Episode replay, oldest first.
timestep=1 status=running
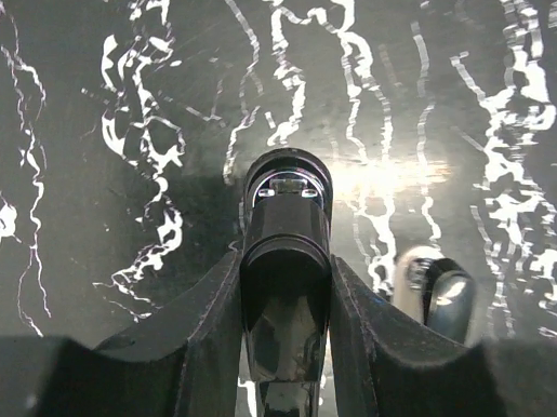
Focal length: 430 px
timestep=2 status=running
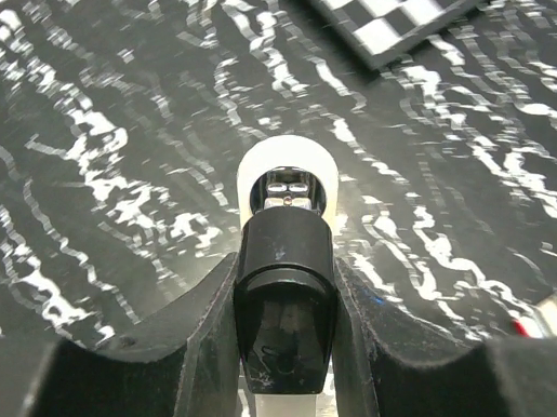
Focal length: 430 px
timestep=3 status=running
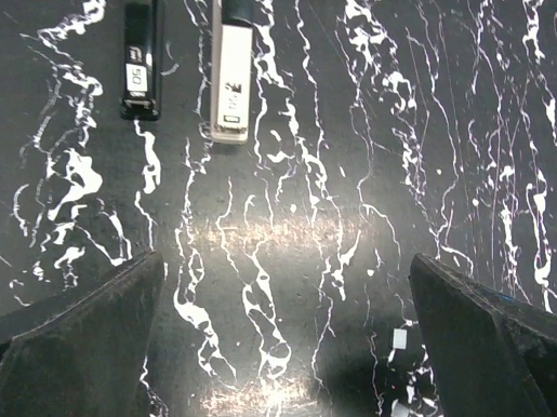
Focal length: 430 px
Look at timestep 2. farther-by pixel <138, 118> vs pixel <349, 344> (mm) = 359
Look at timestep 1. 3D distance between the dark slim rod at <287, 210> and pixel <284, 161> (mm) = 44
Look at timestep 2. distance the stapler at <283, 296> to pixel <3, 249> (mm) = 374
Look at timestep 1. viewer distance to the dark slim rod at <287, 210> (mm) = 140
